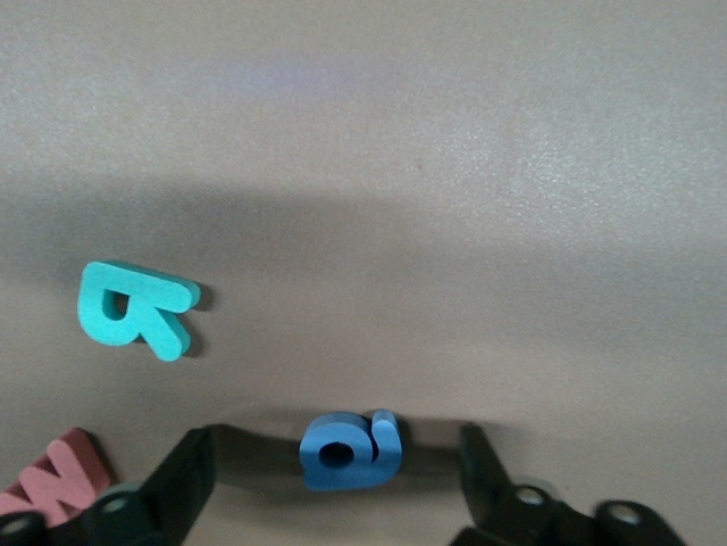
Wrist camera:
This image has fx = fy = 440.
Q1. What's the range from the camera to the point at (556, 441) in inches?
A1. about 5.8in

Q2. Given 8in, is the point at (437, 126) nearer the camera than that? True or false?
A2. true

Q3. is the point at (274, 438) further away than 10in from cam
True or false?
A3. false

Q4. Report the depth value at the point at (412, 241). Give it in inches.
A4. about 5.4in

